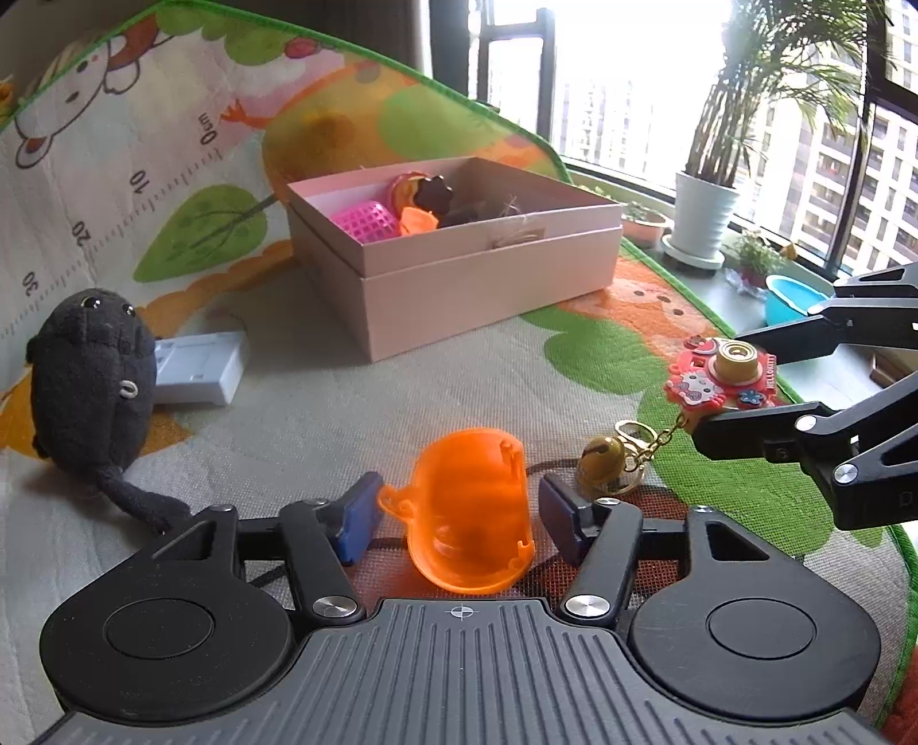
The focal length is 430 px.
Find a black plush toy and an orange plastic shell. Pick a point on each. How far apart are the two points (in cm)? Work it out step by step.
Black plush toy: at (90, 355), depth ≈ 13.0 cm
Orange plastic shell: at (463, 508), depth ≈ 12.4 cm
Gap across the image ≈ 16.2 cm
Depth gap = 13.0 − 12.4 = 0.6 cm
Straight-line distance = √(gap across the image² + depth gap²) = √(16.2² + 0.6²) = 16.2 cm
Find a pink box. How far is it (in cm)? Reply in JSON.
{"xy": [406, 293], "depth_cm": 21.7}
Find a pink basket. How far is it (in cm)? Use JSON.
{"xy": [368, 220], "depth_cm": 32.0}
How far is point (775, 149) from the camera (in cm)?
137.1
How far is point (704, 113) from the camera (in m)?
1.366
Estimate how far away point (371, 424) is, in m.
0.196
